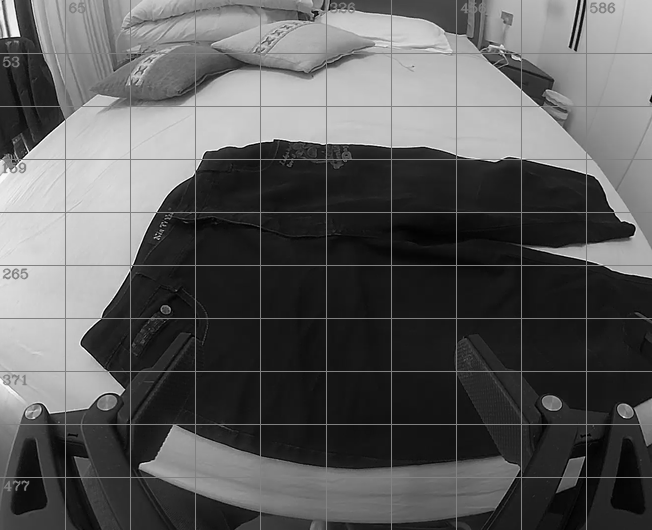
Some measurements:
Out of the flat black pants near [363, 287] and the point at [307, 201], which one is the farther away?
the point at [307, 201]

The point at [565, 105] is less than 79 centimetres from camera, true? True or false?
false

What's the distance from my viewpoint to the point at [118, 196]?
approx. 54.2 centimetres

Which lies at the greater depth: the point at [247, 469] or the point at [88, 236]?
the point at [88, 236]

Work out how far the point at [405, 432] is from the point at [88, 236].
approx. 61.4 centimetres

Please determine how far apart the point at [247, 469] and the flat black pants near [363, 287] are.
approx. 23.6 centimetres

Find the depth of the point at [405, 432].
approx. 25.8 centimetres

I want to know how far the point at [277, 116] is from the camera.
approx. 70.1 centimetres

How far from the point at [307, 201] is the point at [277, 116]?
approx. 38.2 centimetres

